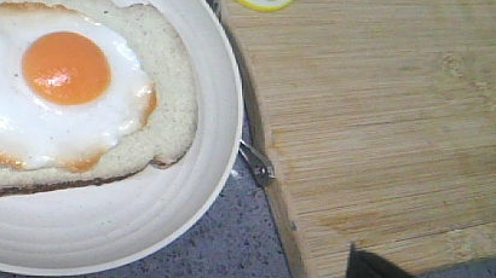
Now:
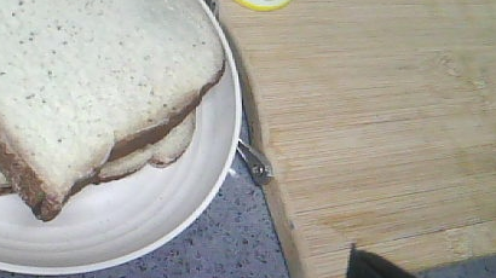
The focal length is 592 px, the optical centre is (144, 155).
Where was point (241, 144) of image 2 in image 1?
[243, 145]
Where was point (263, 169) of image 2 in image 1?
[265, 170]
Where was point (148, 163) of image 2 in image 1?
[149, 164]
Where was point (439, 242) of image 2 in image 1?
[441, 243]
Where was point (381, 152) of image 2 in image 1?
[383, 154]
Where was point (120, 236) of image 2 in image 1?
[122, 237]
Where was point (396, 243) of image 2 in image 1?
[398, 244]
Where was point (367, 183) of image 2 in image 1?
[369, 184]
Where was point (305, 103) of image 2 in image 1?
[307, 104]
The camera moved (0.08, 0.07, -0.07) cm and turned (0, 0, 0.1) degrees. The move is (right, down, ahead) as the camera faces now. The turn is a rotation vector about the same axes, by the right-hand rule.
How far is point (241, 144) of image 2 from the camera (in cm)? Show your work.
In image 1: (243, 145)
Lens distortion: small
With the camera's turn undone = (243, 145) rotated by (0, 0, -0.1) degrees = (243, 145)
Parallax in x = 243 - 241 = 2 px, too small to triangulate
Estimated depth ~ 32.1 cm
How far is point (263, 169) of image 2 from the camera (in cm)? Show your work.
In image 1: (265, 170)
Lens distortion: small
With the camera's turn undone = (265, 170) rotated by (0, 0, -0.1) degrees = (265, 170)
Parallax in x = 265 - 263 = 2 px, too small to triangulate
Estimated depth ~ 31.4 cm
